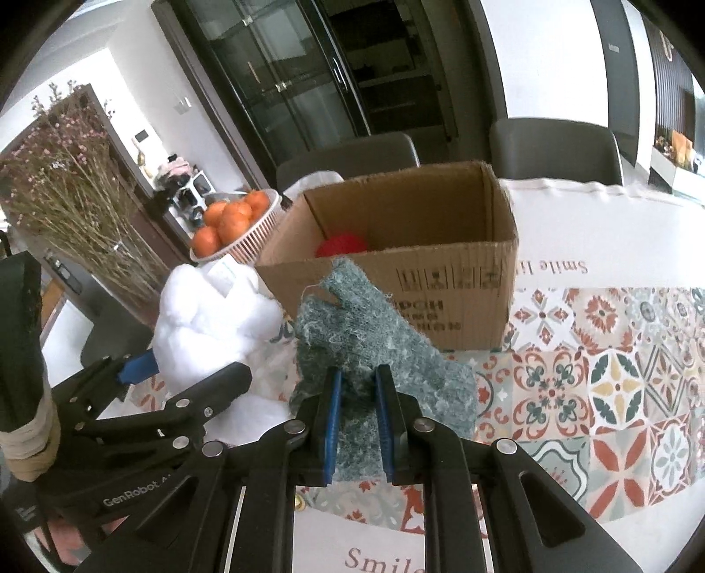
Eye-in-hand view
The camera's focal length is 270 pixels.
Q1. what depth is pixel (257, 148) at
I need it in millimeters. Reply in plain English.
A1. In camera coordinates, pixel (257, 148) has a depth of 1462 millimeters.

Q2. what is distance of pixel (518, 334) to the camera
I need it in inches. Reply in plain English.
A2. The distance from the camera to pixel (518, 334) is 10.8 inches.

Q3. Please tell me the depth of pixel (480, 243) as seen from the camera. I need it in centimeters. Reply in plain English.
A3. Along the camera's viewing axis, pixel (480, 243) is 16.9 centimeters out.

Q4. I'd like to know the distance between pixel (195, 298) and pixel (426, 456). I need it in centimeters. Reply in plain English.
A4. From pixel (195, 298) to pixel (426, 456) it is 12.8 centimeters.

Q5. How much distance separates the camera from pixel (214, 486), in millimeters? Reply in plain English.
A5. Pixel (214, 486) is at a depth of 48 millimeters.

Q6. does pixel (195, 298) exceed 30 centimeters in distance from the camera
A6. no

